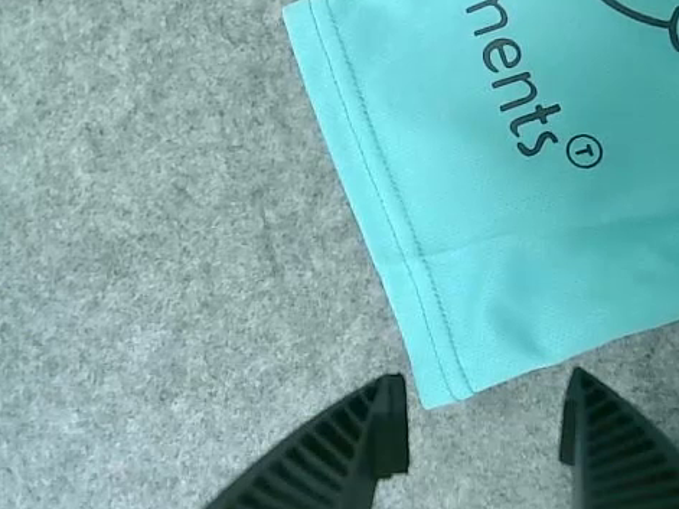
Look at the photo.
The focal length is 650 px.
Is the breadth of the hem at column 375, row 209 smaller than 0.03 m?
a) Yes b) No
a) Yes
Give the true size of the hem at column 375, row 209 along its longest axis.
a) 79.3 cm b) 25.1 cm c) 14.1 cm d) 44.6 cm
c) 14.1 cm
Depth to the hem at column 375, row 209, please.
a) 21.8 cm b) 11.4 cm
a) 21.8 cm
